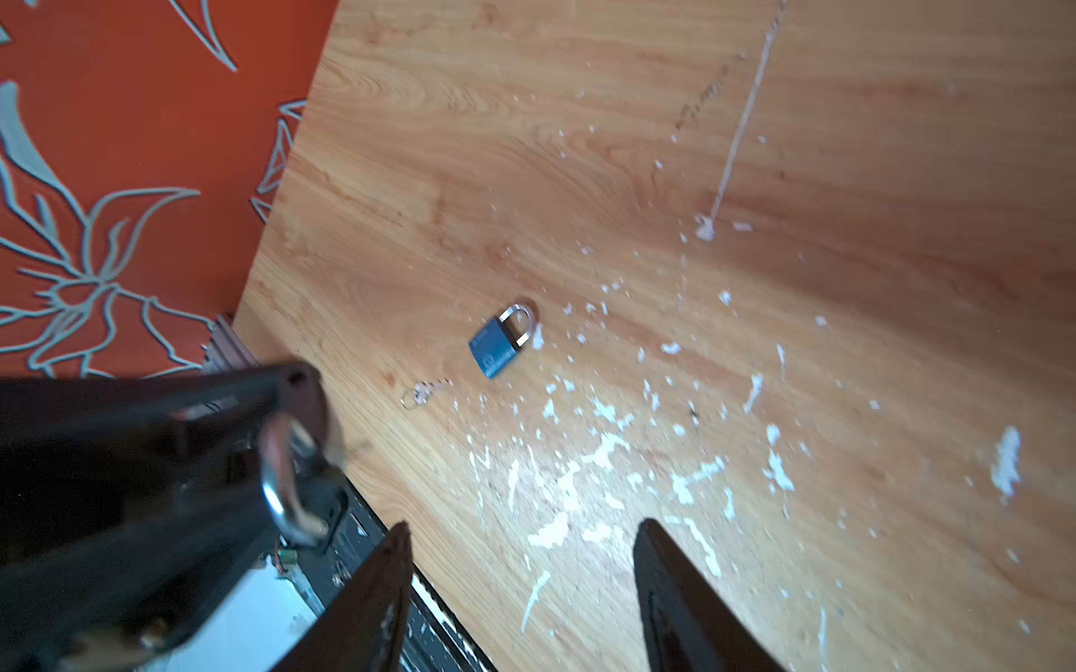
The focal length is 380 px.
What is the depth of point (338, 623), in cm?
6.4
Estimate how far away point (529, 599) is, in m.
0.29
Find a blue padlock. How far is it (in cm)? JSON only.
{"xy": [496, 348], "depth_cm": 30.9}
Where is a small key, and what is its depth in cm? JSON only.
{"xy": [425, 392], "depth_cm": 36.1}
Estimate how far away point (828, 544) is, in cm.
20.3
